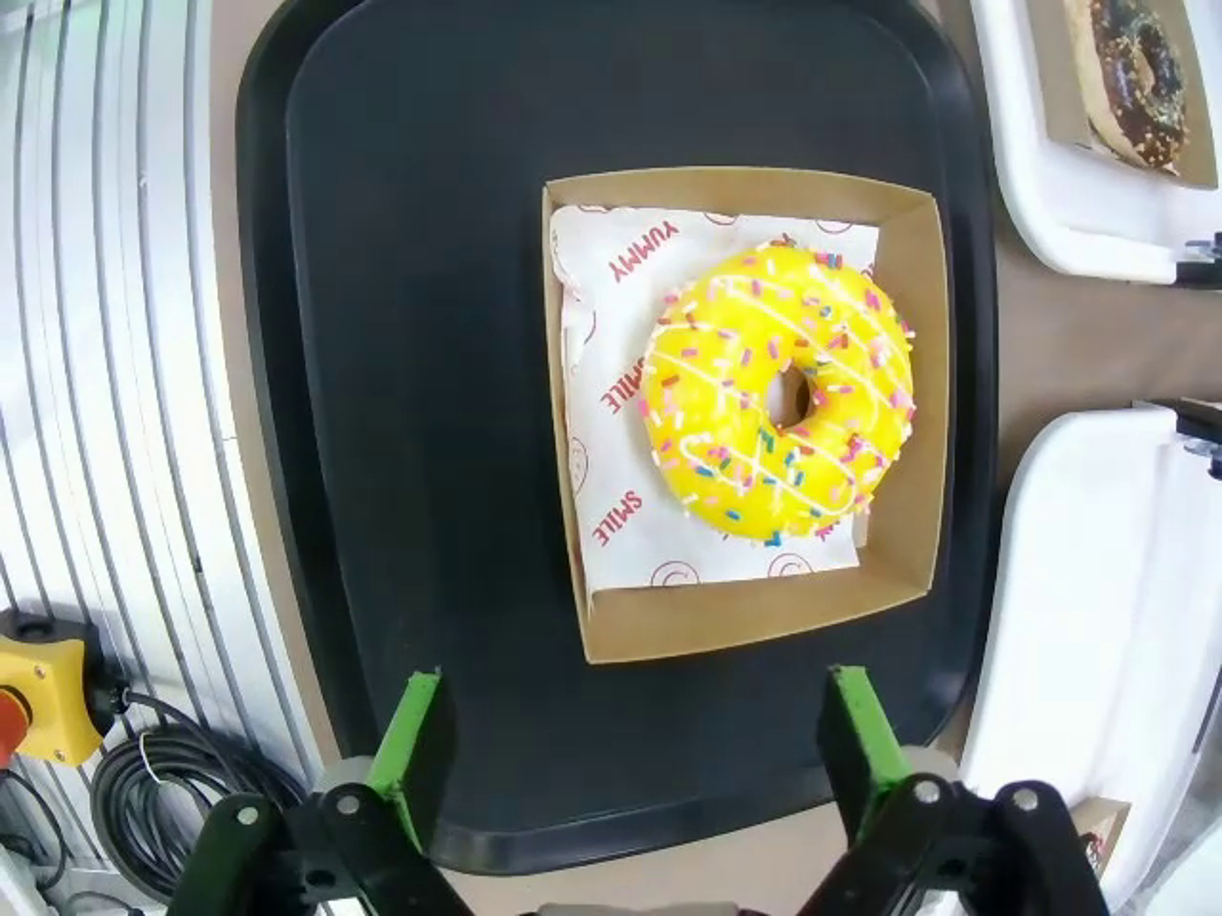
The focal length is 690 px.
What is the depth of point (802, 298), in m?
0.190
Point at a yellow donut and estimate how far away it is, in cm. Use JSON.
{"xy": [778, 306], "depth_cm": 19.0}
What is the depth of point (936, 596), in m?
0.277
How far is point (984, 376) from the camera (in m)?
0.246
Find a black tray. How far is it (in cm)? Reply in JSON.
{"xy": [405, 124], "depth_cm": 19.3}
